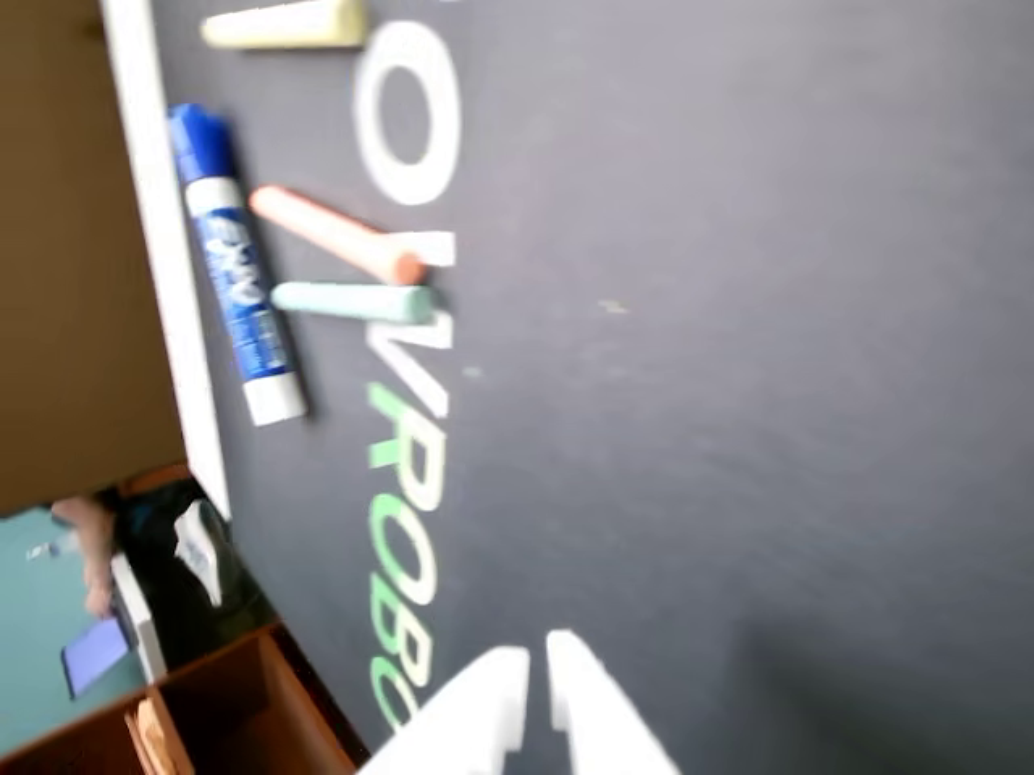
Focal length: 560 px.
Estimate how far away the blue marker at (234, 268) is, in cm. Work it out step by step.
True size: about 11.5 cm
Endpoints: (189, 106), (278, 420)
Size in pixels = sqrt((278 - 189)^2 + (420 - 106)^2) = 326 px
Depth = focal length * true size / size in pixels = 560 * 11.5 / 326 = 19.8 cm
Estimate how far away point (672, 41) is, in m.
0.082
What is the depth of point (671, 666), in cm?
11.4
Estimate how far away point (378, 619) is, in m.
0.222
